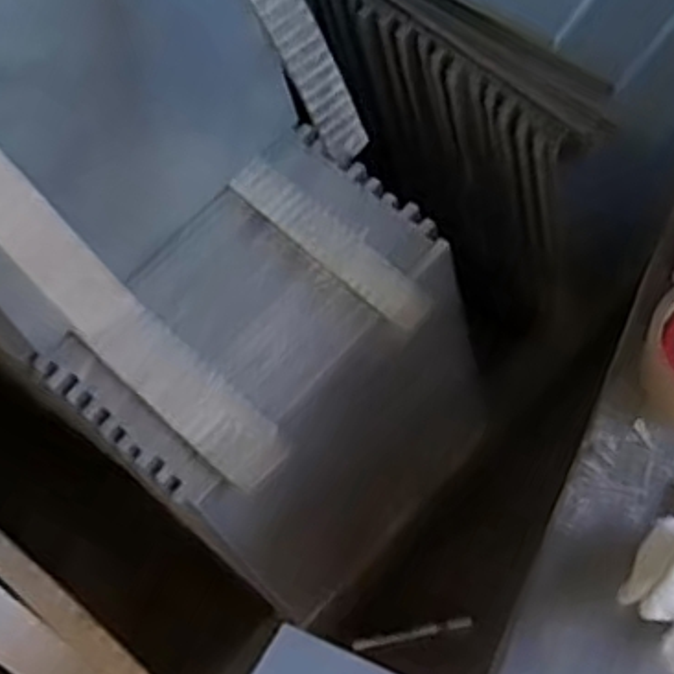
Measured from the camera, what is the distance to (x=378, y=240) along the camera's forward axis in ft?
2.97

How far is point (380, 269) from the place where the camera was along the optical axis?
2.924 feet

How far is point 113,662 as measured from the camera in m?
1.06

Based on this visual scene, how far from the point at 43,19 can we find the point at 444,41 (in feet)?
1.29

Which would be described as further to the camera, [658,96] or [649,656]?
[658,96]

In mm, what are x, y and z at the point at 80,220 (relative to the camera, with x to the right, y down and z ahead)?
(-192, -86, 828)

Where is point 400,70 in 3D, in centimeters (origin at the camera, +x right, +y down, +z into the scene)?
(6.3, -25.1, 103.4)

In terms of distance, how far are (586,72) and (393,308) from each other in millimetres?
268

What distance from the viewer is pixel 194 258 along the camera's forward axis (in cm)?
91.4

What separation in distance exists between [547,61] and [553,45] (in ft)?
0.05

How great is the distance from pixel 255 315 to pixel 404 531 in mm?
341

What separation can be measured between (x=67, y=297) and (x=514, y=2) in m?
0.51

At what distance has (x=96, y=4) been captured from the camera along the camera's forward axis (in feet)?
2.45

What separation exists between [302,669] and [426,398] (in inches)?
18.35

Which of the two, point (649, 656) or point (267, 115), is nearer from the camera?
point (649, 656)

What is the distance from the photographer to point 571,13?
0.93 metres

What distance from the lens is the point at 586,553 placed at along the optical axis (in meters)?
0.62

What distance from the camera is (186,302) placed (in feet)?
2.94

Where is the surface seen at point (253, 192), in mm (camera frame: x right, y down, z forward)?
(-70, -121, 926)

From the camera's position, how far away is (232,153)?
92.0 centimetres
